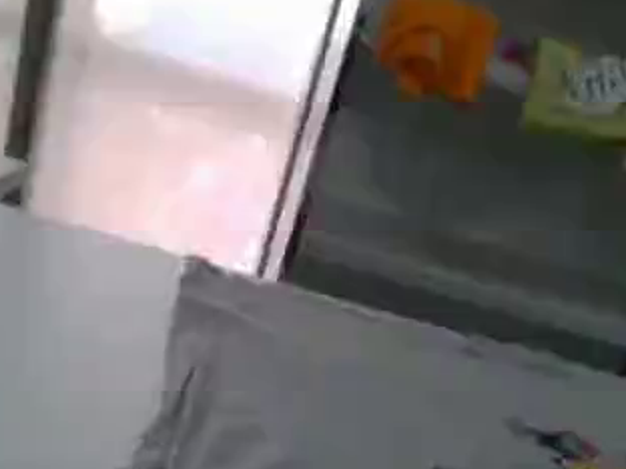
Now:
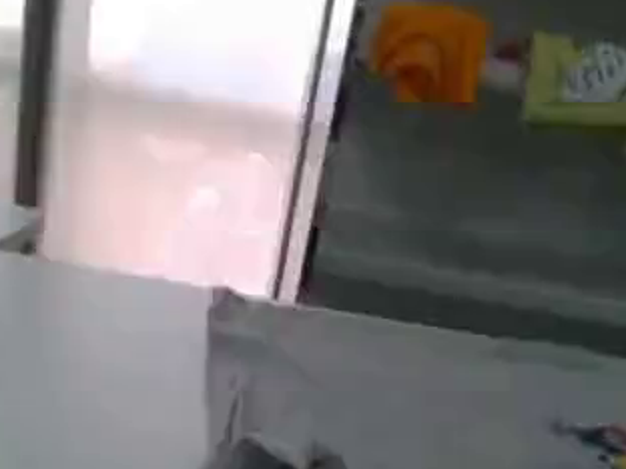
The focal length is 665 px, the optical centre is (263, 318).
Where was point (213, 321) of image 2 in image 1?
[184, 289]
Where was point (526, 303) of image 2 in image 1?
[506, 308]
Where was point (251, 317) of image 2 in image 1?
[224, 289]
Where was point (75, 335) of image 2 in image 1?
[39, 288]
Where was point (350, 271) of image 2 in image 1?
[335, 258]
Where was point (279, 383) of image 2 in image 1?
[242, 356]
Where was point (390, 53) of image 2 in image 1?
[395, 41]
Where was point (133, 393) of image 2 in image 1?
[90, 350]
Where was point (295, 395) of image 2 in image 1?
[256, 369]
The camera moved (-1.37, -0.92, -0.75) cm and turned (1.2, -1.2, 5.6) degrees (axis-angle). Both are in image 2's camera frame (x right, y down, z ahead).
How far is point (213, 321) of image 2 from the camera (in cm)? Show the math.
In image 1: (184, 289)
Lens distortion: small
With the camera's turn undone = (184, 289) rotated by (-1.2, 1.2, -5.6) degrees = (196, 310)
Parallax in x = 196 − 213 = -17 px
Pixels from centre = 196 − 263 = -67 px
Depth = (focal length × move right − pixels from centre × move ahead) ÷ parallax = (665 × (-1.37) − (-67) × (-0.75)) ÷ (-17) = (-911.05 − 50.25) ÷ (-17) = -961.3 ÷ (-17) = 56.5 cm
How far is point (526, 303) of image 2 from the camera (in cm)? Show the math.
In image 1: (506, 308)
Lens distortion: small
With the camera's turn undone = (506, 308) rotated by (-1.2, 1.2, -5.6) degrees = (520, 297)
Parallax in x = 520 − 526 = -6 px, too small to triangulate
Estimated depth ≈ 118.2 cm
